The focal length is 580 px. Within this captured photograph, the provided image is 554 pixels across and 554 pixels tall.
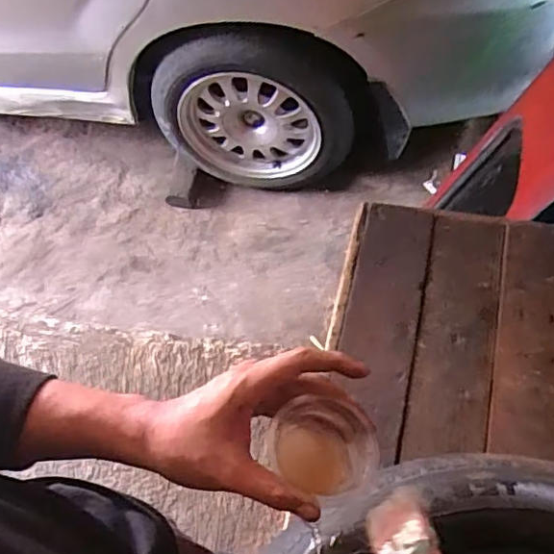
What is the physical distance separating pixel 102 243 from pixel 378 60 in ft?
3.099

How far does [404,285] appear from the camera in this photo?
793 mm

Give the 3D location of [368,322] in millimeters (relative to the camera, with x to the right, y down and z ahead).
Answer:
(118, 61, 769)

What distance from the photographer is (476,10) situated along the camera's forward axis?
1236 mm

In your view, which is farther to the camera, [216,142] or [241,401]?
[216,142]

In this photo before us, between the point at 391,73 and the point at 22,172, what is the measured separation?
1.209 m

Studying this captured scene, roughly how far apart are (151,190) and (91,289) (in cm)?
36.4

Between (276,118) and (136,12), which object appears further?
(276,118)

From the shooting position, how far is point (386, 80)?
1415mm

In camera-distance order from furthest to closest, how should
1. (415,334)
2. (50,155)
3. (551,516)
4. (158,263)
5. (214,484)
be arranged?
(50,155) > (158,263) > (415,334) > (551,516) > (214,484)

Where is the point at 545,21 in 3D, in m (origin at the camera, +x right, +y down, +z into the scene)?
(0.556, -0.531, 1.266)

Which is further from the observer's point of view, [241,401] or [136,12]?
[136,12]

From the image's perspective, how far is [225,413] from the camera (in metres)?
0.368

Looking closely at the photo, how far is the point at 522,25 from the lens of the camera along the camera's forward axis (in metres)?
1.265

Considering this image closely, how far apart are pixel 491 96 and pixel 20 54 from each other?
119.6cm

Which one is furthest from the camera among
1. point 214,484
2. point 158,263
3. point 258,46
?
point 158,263

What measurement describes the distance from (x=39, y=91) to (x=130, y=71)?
341 millimetres

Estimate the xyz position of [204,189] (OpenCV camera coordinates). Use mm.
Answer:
(-230, -266, 1786)

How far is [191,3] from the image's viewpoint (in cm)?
130.1

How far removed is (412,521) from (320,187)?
139.6cm

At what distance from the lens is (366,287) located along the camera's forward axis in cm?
79.4

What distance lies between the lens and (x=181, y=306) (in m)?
1.615

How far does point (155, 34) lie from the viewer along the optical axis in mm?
1355
